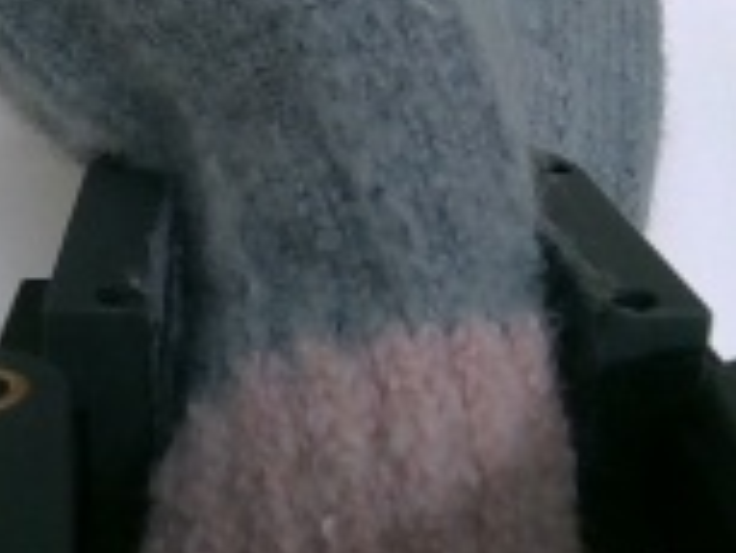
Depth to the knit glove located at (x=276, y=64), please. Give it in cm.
8.5
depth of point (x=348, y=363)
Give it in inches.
3.2
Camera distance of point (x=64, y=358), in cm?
7.5
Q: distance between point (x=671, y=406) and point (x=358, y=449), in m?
0.023
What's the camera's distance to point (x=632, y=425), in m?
0.082
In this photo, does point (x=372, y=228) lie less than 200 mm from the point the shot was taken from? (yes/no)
Yes
